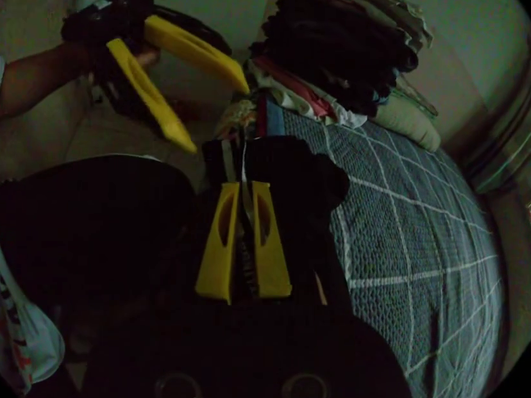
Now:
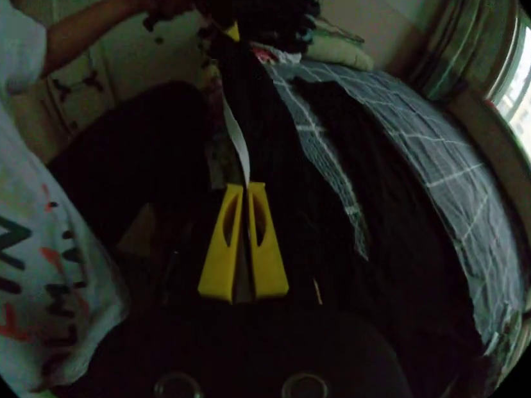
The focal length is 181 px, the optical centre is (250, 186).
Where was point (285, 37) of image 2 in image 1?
[355, 90]
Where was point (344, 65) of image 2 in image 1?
[409, 138]
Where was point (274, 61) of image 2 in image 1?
[332, 119]
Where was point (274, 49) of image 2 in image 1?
[337, 104]
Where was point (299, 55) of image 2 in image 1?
[364, 118]
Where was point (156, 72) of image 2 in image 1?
[196, 77]
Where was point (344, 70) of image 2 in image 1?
[406, 143]
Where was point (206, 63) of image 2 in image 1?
[238, 97]
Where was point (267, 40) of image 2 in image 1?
[333, 87]
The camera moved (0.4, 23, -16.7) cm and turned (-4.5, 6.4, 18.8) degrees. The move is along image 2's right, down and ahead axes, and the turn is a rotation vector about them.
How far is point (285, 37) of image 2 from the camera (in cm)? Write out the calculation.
In image 1: (355, 90)
Lens distortion: too large to triangulate
Estimated depth ≈ 57.0 cm
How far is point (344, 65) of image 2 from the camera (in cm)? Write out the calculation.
In image 1: (409, 138)
Lens distortion: too large to triangulate
Estimated depth ≈ 89.5 cm
